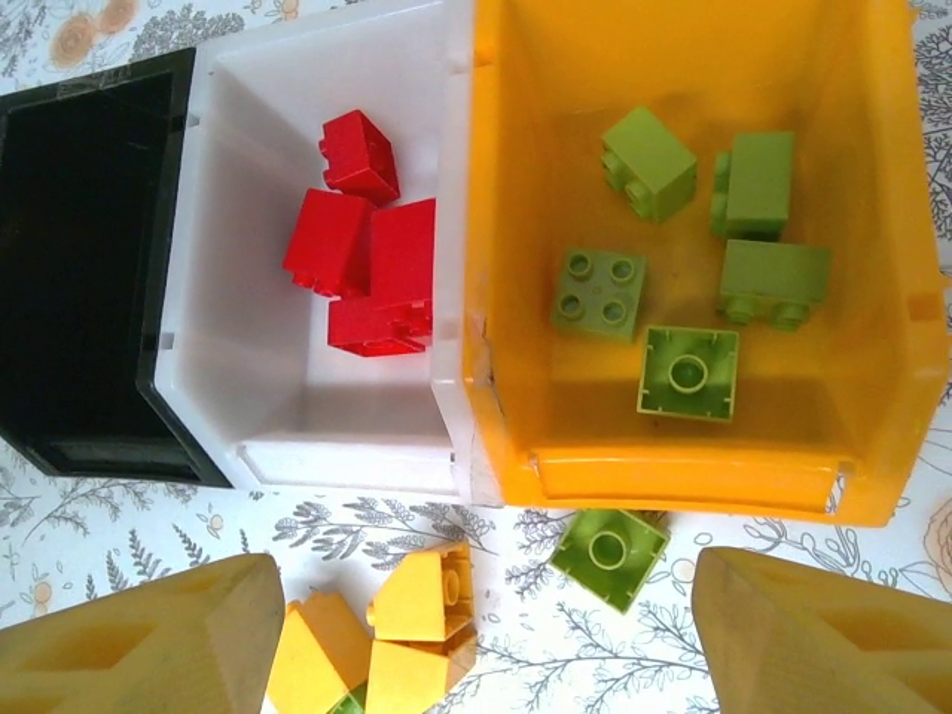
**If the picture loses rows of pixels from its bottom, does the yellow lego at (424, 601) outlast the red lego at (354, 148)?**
No

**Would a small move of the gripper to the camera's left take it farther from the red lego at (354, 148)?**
No

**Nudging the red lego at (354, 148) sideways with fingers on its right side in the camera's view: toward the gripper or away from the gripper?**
Away from the gripper

